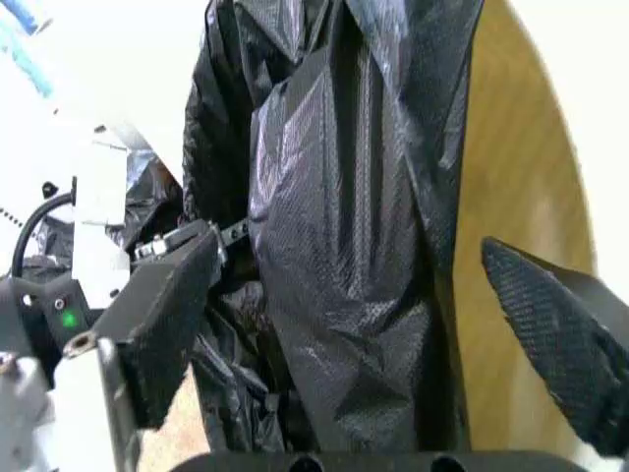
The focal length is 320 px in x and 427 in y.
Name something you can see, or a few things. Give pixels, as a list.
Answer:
- bag (333,215)

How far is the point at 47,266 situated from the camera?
0.815 m
